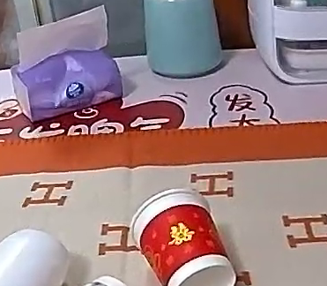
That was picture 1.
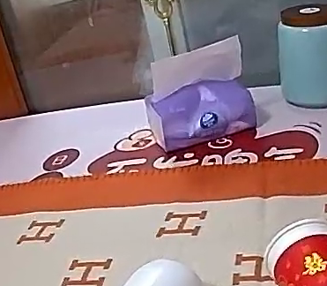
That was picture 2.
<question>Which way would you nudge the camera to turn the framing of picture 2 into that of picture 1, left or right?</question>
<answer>Right</answer>
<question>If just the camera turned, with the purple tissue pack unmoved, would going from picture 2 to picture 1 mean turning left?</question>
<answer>No</answer>
